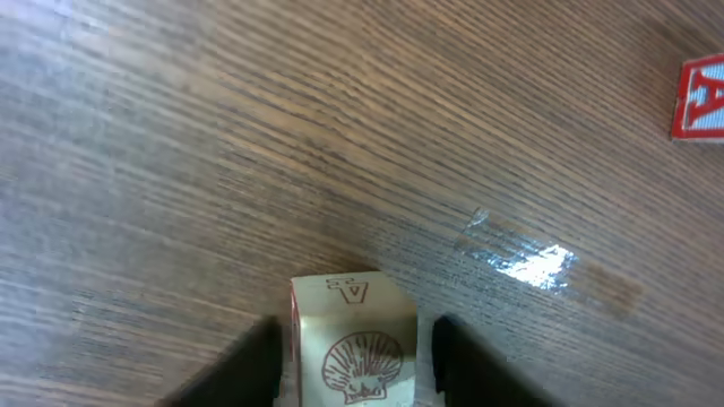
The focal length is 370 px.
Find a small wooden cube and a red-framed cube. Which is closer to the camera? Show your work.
Small wooden cube: pixel (352, 361), depth ≈ 9.0 cm
Red-framed cube: pixel (700, 96), depth ≈ 13.5 cm
Compare the depths: 9.0 < 13.5
Closer to the camera: small wooden cube
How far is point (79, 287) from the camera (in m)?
0.101
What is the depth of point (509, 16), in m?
0.122
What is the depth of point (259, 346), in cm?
7.5
